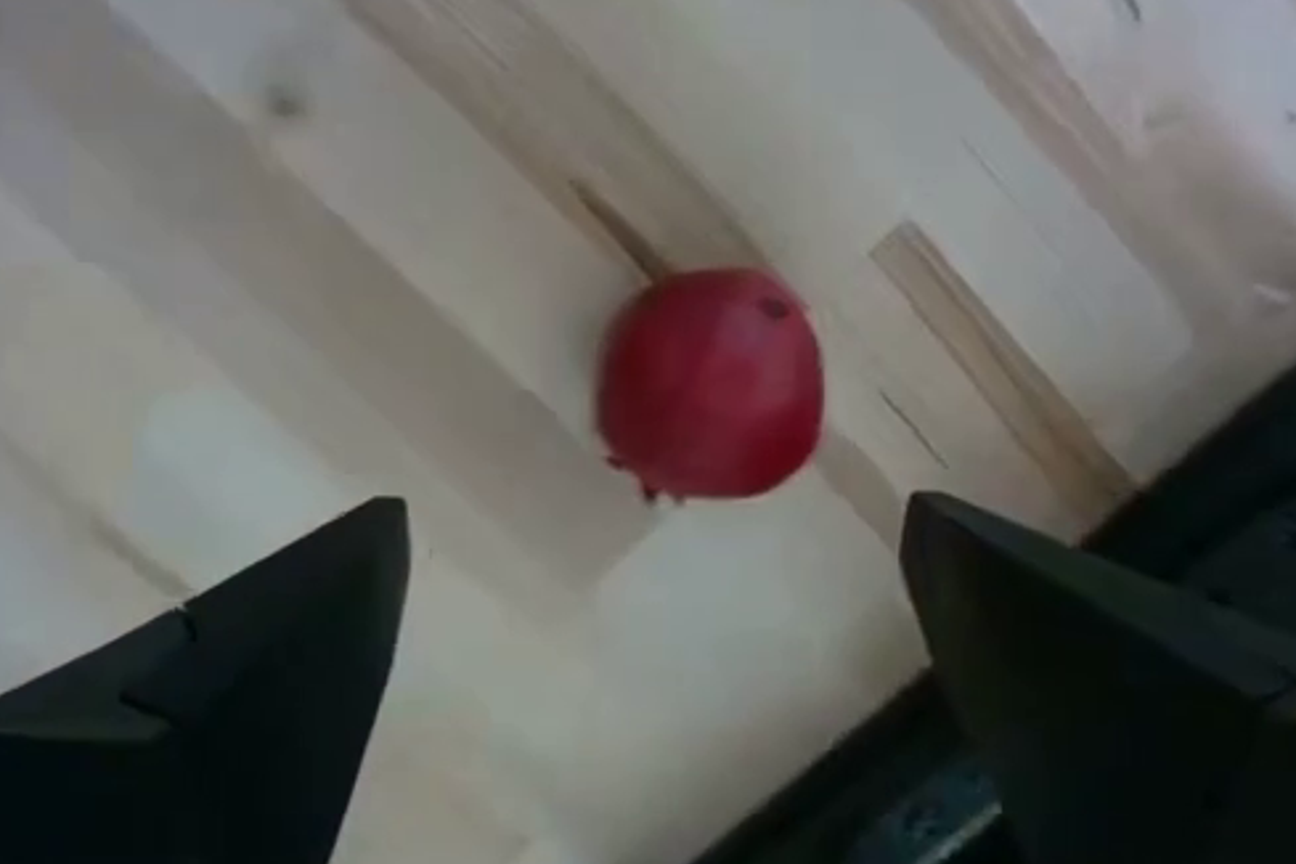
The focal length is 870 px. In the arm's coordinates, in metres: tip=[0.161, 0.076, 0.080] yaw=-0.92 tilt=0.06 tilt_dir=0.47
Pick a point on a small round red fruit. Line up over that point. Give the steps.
Small round red fruit: at (711, 380)
Where the gripper would land: (644, 395)
Gap right in the image ≈ 0.013 m
Gap up in the image ≈ 0.004 m
Image right, in the arm's axes = (cos(yaw), sin(yaw)) = (cos(-0.92), sin(-0.92)) = (0.606, -0.796)
Image up, in the arm's axes = (-sin(yaw), cos(yaw)) = (0.796, 0.606)
Move = gap right × image right + gap up × image up = 0.013 × (0.606, -0.796) + 0.004 × (0.796, 0.606) = (0.011, -0.008) m
New position = tip + move = (0.161, 0.076) + (0.011, -0.008) = (0.172, 0.068) m
Length of the move = √(0.011² + (-0.008)²) = 0.014 m
Lined up before the move (within 0.02 m)? 0.014 < 0.02, so yes
